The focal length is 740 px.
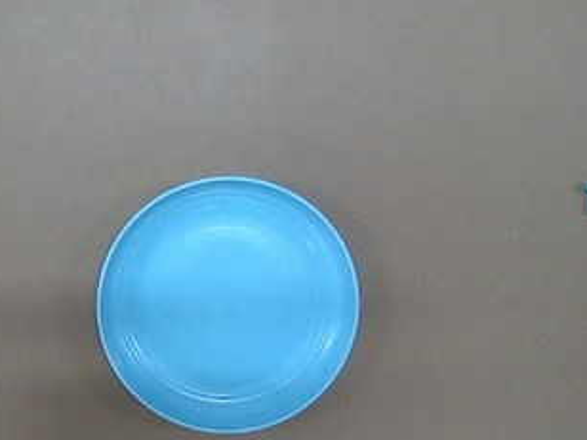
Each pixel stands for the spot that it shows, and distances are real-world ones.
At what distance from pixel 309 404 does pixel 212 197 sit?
17.4 cm

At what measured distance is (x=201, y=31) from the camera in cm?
55.6

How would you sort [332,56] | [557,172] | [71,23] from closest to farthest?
[71,23], [332,56], [557,172]

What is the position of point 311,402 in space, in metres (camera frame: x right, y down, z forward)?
(0.012, 0.138, 0.568)

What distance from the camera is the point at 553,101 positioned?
0.608 meters

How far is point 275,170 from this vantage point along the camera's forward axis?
22.71 inches

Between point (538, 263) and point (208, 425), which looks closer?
point (208, 425)

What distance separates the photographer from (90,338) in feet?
1.856

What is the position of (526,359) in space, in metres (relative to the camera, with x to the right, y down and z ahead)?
(0.184, 0.112, 0.627)

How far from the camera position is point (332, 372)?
570 mm

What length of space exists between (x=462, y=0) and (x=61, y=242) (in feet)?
1.176

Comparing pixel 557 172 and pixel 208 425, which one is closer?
pixel 208 425

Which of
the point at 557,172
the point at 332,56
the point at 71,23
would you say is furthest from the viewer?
the point at 557,172

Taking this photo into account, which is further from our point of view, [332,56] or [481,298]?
[481,298]

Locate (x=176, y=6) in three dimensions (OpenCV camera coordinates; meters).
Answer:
(-0.089, -0.161, 0.551)

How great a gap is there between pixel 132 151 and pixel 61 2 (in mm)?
124

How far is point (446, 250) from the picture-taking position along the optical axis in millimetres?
607

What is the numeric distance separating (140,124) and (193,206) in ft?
0.247

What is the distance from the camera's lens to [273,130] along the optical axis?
22.57 inches

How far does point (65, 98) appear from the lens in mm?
544

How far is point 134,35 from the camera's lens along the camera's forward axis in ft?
1.797

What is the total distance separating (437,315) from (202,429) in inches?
8.12

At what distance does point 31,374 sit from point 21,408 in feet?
0.097
